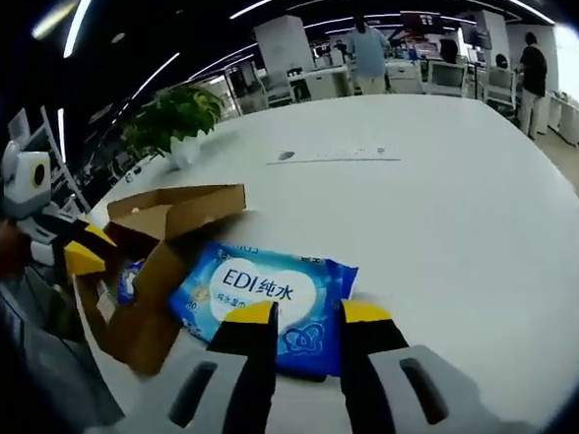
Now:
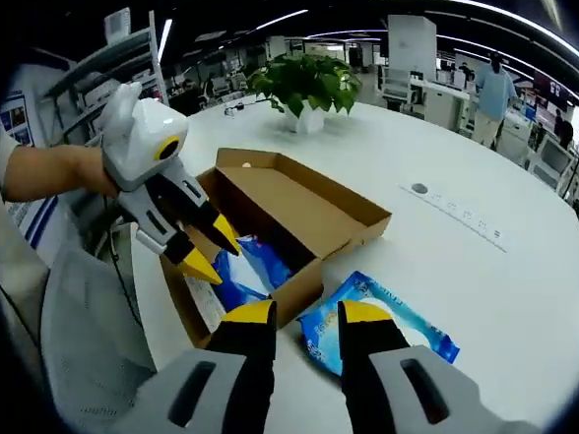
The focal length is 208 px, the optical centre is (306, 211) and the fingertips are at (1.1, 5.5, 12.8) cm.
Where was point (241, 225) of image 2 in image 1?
[134, 255]
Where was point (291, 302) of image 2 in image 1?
[156, 287]
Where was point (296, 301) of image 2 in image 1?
[161, 286]
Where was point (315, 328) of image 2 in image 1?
[186, 306]
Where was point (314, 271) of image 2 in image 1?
[161, 253]
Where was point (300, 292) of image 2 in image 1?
[160, 276]
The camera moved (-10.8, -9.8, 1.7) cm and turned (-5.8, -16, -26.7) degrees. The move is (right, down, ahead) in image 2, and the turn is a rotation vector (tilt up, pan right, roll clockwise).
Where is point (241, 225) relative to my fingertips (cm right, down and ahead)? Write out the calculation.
In image 1: (134, 255)
Lens distortion: too large to triangulate
Depth by eye ≈ 36.0 cm
Right of the camera ≈ -11.6 cm
Down from the camera ≈ 2.6 cm
Offset = (right, down, depth) - fingertips = (-11.6, 2.6, 36.0) - (1.1, 5.5, 12.8) = (-12.7, -2.9, 23.2) cm
Between the fingers? no
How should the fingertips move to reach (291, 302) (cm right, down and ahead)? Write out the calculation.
In image 1: (156, 287)
Lens distortion: significant, but it mostly cancels in the depth
Corrected for the turn = (156, 287) rotated by (5.8, 16, 26.7) degrees = (221, 205)
Disparity in y = 205 - 302 = -97 px
Pixels from centre = 205 - 211 = -6 px
Depth = (focal length × move down - pixels from centre × move ahead) / disparity = (208 × (-9.8) - (-6) × 1.7) / (-97) = (-2038.4 - (-10.2)) / (-97) = -2028.2 / (-97) = 20.9 cm
Right of the camera ≈ -1.5 cm
Down from the camera ≈ 9.9 cm
Offset = (right, down, depth) - fingertips = (-1.5, 9.9, 20.9) - (1.1, 5.5, 12.8) = (-2.6, 4.4, 8.1) cm
Between the fingers? no
